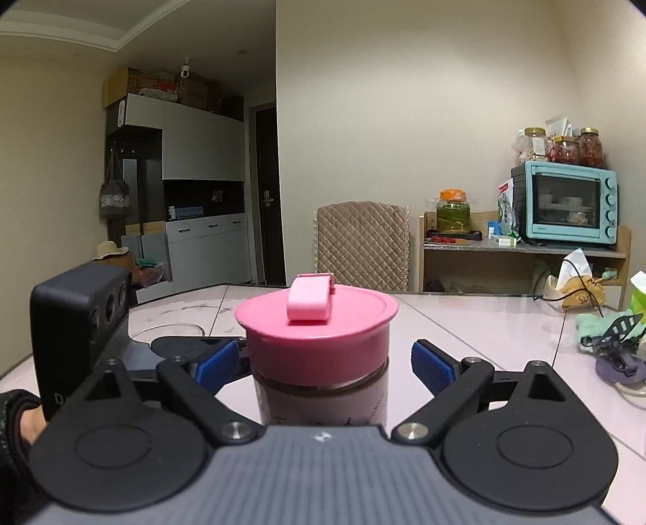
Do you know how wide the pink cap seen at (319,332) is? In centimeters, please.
7.0
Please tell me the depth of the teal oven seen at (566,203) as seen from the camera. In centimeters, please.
86.0
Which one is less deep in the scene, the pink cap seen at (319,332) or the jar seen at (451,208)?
pink cap
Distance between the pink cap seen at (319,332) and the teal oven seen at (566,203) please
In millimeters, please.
1219
